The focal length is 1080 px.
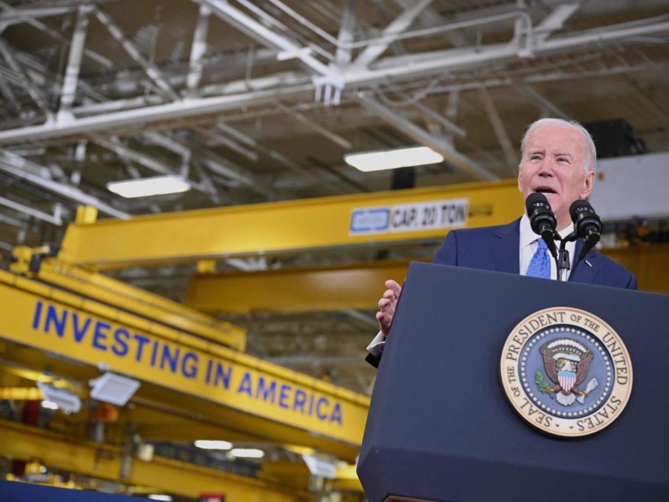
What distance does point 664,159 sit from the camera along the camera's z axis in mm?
8425

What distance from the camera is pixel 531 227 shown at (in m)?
2.24

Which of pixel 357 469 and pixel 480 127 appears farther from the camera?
pixel 480 127

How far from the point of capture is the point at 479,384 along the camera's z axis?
1.86 m

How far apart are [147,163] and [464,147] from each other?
4376 millimetres

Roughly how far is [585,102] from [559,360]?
1124 cm

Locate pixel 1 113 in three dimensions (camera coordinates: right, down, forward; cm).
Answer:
(-445, -183, 1450)

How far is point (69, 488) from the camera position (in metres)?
2.45

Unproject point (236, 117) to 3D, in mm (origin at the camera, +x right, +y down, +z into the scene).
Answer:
(-1026, -1401, 11352)

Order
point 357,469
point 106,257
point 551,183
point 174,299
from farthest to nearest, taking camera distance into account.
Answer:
point 174,299, point 106,257, point 551,183, point 357,469

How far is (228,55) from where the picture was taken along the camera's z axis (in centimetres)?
1295

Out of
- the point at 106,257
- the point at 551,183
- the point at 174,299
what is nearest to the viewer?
the point at 551,183

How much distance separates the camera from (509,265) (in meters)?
2.39

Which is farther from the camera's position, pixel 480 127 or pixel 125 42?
pixel 480 127

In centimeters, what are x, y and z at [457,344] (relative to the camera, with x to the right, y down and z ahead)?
(22, 16, 189)

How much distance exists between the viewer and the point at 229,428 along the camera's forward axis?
16.7m

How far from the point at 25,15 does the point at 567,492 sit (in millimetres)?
11377

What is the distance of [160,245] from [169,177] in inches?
55.1

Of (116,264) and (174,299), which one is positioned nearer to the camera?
(116,264)

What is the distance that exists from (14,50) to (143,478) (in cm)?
861

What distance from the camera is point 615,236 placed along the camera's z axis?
9.36 m

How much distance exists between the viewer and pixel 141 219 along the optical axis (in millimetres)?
11939

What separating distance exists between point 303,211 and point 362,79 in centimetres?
153
